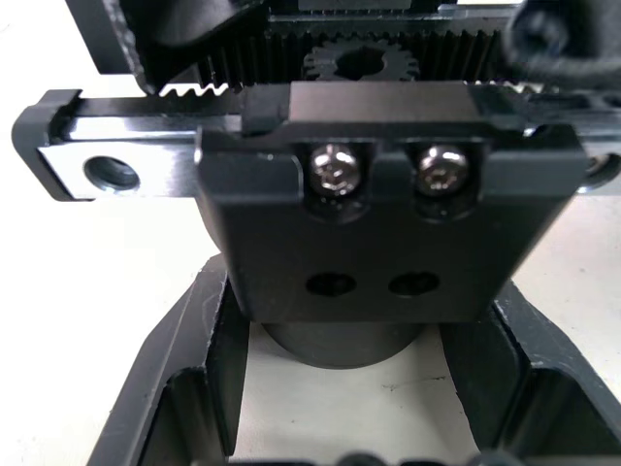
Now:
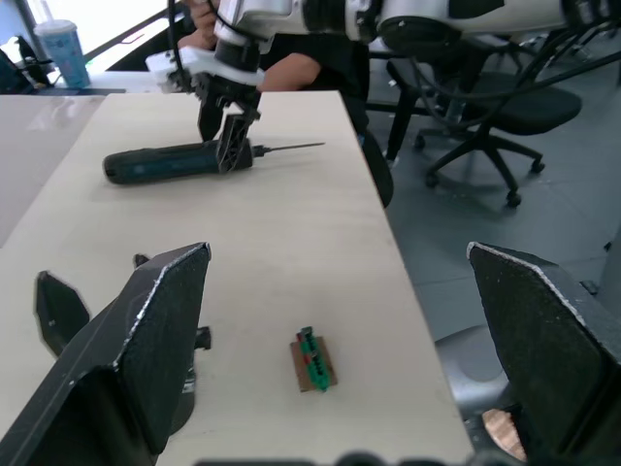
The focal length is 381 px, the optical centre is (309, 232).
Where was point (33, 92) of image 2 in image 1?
out of view
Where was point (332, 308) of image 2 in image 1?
out of view
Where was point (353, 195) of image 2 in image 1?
out of view
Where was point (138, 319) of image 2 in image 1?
on the gripper
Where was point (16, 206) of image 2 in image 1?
out of view
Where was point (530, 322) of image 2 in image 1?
on the gripper
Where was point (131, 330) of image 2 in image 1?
on the gripper
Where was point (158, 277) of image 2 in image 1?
on the gripper
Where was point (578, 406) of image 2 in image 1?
on the gripper
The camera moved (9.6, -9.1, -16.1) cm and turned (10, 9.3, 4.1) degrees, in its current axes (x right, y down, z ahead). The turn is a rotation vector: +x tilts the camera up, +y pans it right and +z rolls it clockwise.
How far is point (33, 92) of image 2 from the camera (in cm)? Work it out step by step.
Match in image 1: out of view, so can't triangulate
Depth ~ 97.9 cm
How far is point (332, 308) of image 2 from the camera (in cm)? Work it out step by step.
Match in image 1: out of view, so can't triangulate
Depth ~ 32.5 cm
